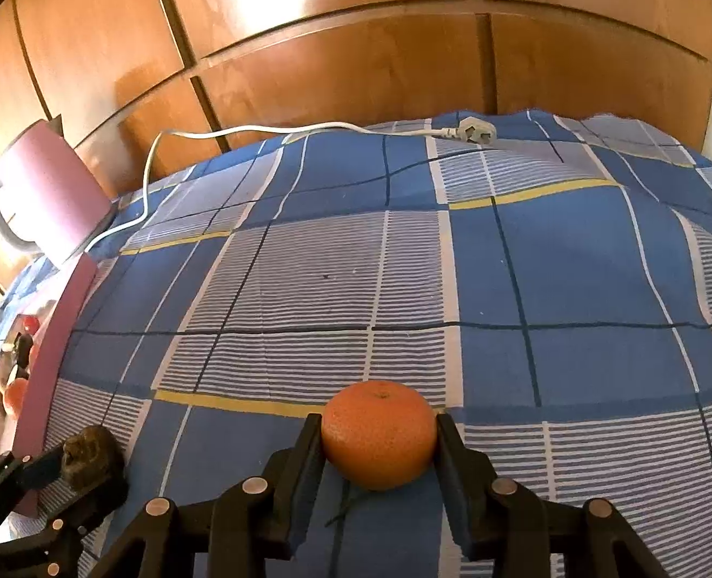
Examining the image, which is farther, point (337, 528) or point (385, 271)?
point (385, 271)

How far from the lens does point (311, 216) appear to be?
0.251m

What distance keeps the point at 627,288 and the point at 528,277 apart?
0.064 meters

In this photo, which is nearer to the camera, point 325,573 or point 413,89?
point 325,573

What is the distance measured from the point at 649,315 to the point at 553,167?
119mm

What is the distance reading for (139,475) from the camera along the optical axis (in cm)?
12.6

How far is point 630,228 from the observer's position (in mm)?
154

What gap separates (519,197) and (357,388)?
17.4 centimetres

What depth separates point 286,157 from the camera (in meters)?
0.343

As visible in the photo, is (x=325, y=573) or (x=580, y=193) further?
(x=580, y=193)

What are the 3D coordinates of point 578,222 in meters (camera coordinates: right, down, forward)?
(0.139, -0.047, 0.174)

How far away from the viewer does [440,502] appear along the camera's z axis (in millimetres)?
97

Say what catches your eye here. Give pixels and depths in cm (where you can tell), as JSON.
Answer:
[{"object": "pink tray", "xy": [56, 346]}, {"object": "brown fruit", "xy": [91, 451]}, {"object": "plug", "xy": [472, 133], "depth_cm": 27.0}, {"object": "small orange", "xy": [379, 435], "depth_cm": 9.2}]

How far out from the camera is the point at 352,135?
0.300 meters

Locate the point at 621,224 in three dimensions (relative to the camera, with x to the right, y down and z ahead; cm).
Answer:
(16.4, -4.8, 15.7)

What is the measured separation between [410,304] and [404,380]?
45mm

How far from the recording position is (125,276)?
274 mm

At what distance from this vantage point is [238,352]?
17.3cm
